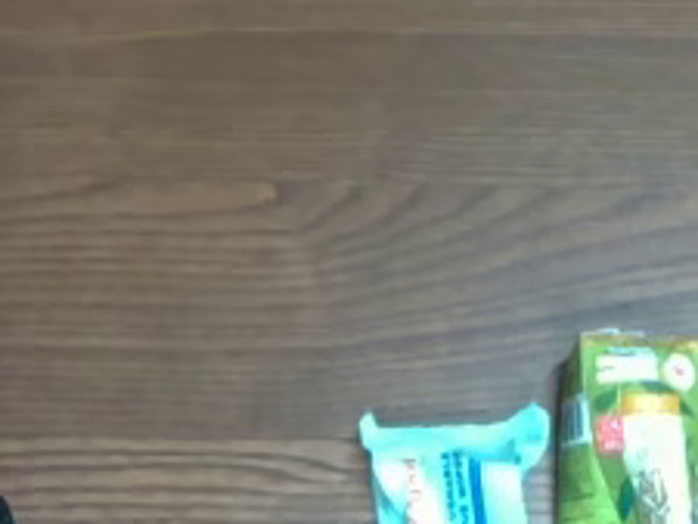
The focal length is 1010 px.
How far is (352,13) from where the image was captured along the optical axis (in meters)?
0.52

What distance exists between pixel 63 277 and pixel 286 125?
0.12 metres

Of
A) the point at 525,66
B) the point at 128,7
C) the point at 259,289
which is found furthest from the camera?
the point at 128,7

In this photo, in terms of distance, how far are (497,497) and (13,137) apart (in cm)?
28.8

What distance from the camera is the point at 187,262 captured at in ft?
1.57

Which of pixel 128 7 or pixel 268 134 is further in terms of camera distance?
pixel 128 7

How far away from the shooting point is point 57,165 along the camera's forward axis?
0.51 m

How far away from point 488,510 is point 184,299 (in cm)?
16.9

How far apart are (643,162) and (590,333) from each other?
0.370 feet

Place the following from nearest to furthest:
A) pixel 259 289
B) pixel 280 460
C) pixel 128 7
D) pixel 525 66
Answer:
pixel 280 460, pixel 259 289, pixel 525 66, pixel 128 7

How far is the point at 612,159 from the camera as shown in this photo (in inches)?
18.77

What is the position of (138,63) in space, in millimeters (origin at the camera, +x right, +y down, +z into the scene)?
(-103, -99, 523)

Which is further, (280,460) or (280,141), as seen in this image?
(280,141)

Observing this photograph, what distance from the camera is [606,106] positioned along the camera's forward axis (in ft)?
1.60

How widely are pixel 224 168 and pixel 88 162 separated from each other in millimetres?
64

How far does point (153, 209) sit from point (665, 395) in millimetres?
250

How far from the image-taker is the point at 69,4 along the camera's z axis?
0.54m

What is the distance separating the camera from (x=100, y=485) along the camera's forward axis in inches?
17.52

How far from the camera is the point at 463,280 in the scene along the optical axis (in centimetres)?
46.2

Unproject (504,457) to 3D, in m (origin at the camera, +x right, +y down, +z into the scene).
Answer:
(0.064, 0.079, 0.411)

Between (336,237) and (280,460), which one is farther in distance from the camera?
(336,237)

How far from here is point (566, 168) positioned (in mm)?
478

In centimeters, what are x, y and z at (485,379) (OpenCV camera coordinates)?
(6.0, 5.1, 44.3)
